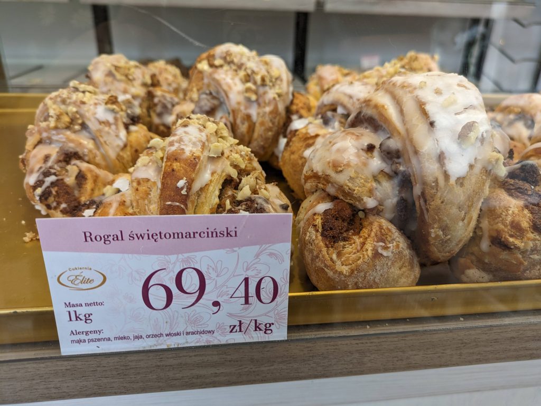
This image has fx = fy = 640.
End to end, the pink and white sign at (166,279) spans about 10 cm.
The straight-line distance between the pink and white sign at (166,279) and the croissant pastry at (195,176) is 5 cm.
